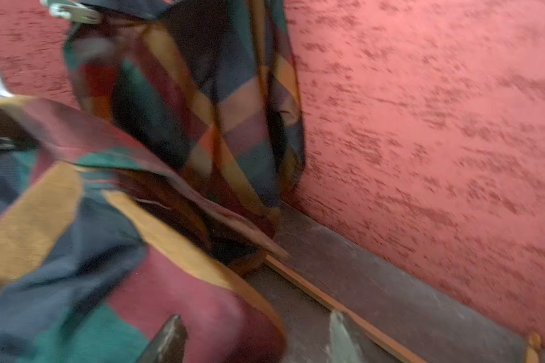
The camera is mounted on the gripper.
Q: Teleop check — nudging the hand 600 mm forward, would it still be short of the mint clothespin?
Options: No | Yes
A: No
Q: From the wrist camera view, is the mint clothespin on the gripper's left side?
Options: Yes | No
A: Yes
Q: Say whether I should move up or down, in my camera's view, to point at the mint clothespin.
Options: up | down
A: up
